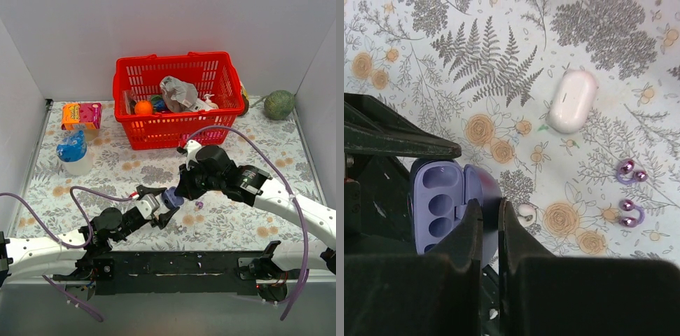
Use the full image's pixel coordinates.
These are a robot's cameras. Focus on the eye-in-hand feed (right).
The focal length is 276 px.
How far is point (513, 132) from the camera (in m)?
0.334
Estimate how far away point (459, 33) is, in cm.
35.3
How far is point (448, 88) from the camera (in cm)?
36.1
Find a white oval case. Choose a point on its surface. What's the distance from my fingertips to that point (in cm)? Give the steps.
Where the fingertips would meet: at (492, 206), depth: about 14.9 cm
White oval case: at (572, 100), depth: about 28.6 cm
Ahead = object depth - fingertip depth = 28.6 - 14.9 = 13.7 cm
Right of the fingertips: about 8.2 cm
Down from the fingertips: about -9.3 cm
Distance = sqrt(ahead^2 + right^2 + down^2) = sqrt(13.7^2 + 8.2^2 + (-9.3)^2) = 18.5 cm
